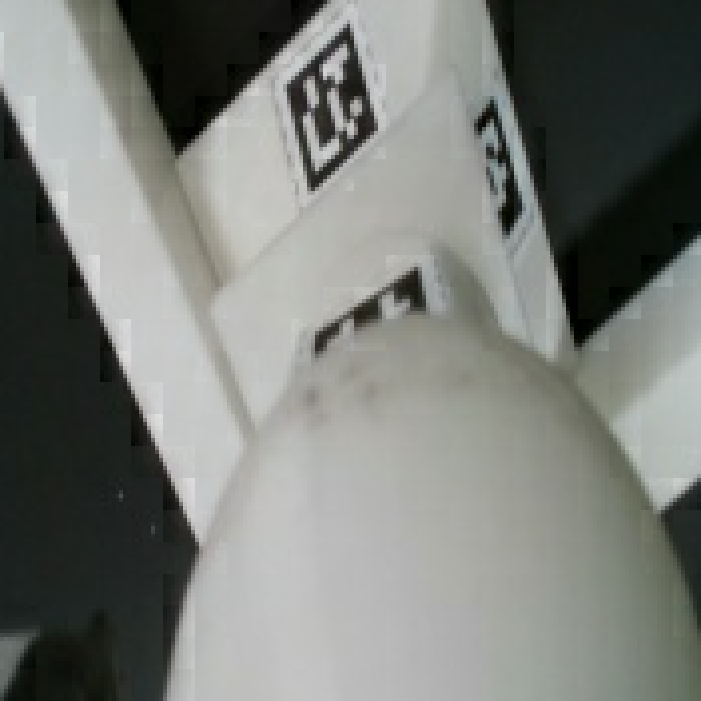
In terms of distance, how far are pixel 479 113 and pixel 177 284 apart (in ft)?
0.272

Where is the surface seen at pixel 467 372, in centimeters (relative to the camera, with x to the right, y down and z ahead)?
(1.1, 0.1, 6.0)

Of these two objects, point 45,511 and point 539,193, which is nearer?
point 539,193

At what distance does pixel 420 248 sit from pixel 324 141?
0.181 ft

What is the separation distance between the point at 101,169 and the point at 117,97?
0.011 meters

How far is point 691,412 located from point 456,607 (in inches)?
5.55

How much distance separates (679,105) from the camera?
7.10 inches

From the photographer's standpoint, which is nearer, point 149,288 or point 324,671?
point 324,671

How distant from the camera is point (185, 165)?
177mm

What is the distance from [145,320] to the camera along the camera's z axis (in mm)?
162

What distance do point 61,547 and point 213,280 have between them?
0.266 feet

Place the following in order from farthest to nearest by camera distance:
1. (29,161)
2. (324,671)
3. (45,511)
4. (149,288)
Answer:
(45,511) > (29,161) > (149,288) > (324,671)

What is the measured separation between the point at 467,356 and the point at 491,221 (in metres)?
0.065

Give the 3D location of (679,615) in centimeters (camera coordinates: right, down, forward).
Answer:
(3.1, 1.4, 6.0)

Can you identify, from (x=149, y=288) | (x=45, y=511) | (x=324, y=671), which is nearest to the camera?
(x=324, y=671)

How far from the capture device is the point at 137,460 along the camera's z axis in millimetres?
203

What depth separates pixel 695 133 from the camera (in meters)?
0.182

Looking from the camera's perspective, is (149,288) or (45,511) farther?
(45,511)

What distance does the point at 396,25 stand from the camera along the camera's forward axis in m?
0.162

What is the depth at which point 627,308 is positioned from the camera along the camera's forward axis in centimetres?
19.0

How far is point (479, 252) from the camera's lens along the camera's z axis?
12.4cm

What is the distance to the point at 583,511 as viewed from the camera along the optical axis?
56 millimetres

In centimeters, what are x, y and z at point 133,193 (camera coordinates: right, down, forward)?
(-5.3, -2.2, 15.5)
